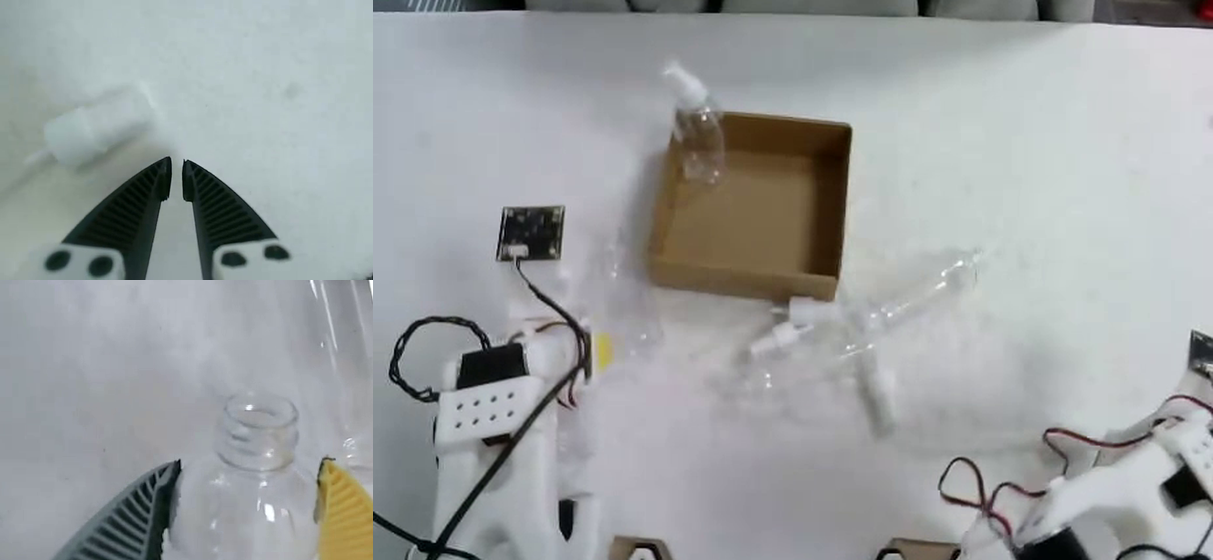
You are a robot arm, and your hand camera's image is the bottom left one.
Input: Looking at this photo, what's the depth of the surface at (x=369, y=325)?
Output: 14.9 centimetres, roughly.
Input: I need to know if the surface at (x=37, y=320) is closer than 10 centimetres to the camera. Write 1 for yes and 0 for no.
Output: 0
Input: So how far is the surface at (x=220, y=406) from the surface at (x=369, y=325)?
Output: The distance is about 6.7 centimetres.
